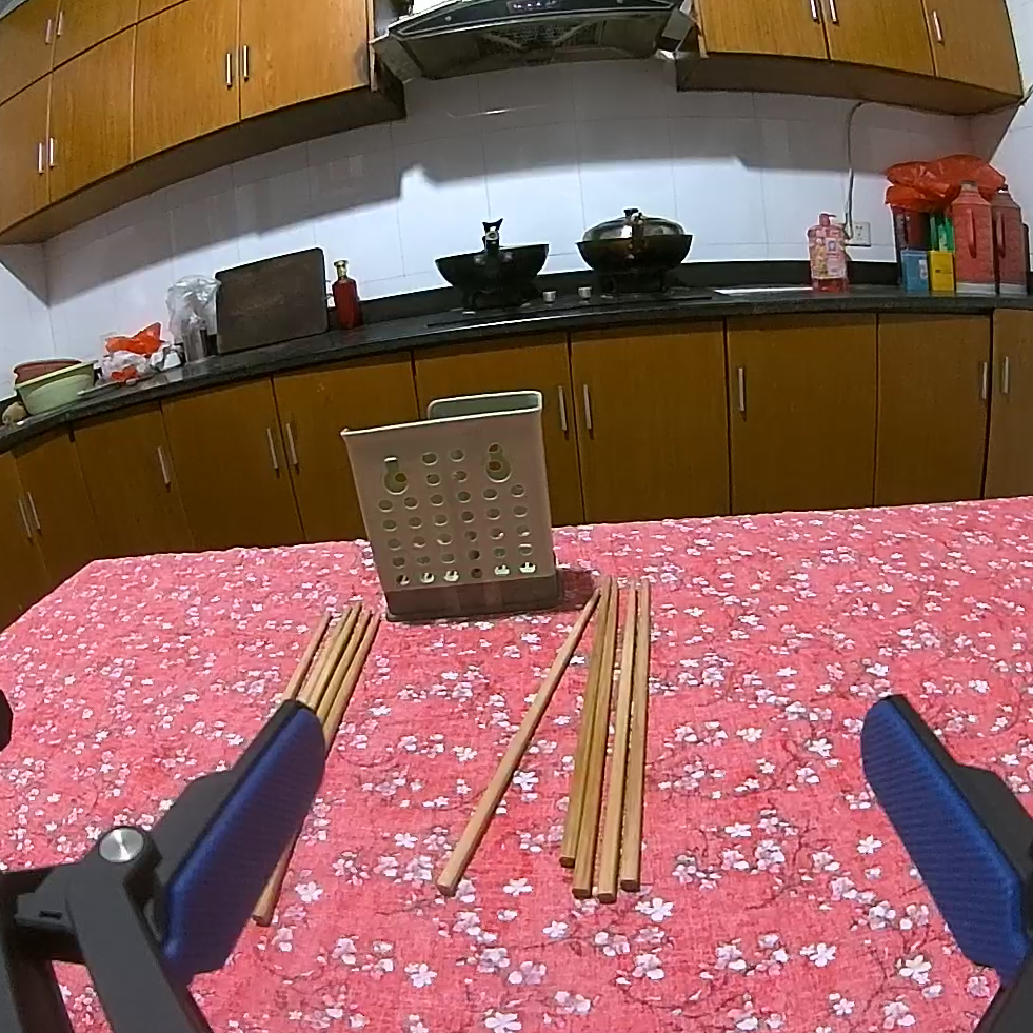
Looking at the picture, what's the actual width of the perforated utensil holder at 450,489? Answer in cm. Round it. Roughly 13 centimetres
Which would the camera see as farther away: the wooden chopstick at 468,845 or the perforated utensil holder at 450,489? The perforated utensil holder
